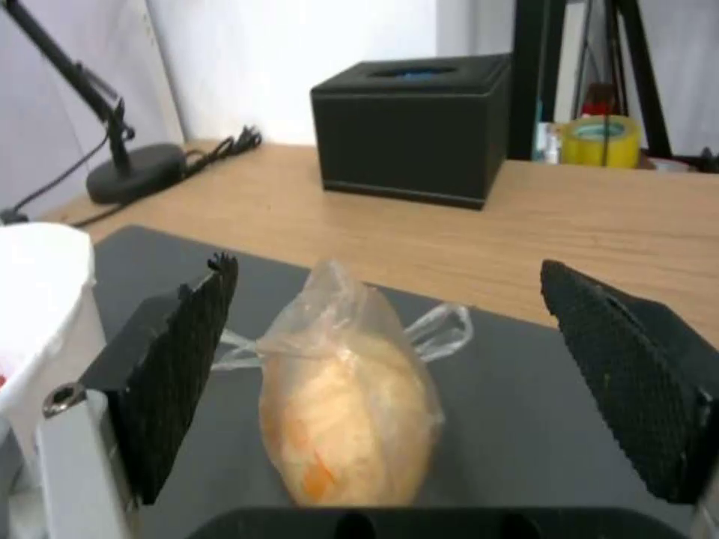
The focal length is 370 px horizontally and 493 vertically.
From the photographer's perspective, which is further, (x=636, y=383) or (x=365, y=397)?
(x=365, y=397)

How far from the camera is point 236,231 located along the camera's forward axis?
385 mm

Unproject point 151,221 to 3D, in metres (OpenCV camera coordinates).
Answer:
(-0.248, -0.044, 0.436)

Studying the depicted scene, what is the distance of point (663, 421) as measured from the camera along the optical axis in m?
0.074

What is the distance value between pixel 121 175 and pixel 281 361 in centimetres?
46.9

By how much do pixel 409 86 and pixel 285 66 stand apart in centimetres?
29.9

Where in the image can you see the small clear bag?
(348, 403)

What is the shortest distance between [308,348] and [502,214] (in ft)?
0.806

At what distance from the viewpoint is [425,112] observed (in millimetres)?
368

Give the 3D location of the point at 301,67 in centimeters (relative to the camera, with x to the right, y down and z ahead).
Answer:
(-9.1, -24.3, 57.7)

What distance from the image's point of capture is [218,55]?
0.650 meters

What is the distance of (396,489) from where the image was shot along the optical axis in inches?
5.96

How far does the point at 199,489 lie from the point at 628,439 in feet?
0.623

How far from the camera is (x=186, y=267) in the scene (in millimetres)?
347

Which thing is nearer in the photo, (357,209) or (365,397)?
(365,397)

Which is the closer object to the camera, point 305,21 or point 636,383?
point 636,383

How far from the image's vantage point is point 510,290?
264mm

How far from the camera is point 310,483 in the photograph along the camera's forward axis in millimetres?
148
